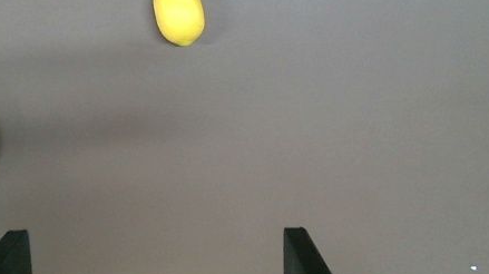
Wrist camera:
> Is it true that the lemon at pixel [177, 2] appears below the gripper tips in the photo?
no
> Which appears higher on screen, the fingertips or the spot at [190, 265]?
the fingertips
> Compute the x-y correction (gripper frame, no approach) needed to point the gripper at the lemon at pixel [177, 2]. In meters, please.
0.003 meters right, then 0.108 meters up
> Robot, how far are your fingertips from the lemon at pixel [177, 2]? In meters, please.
0.398 meters
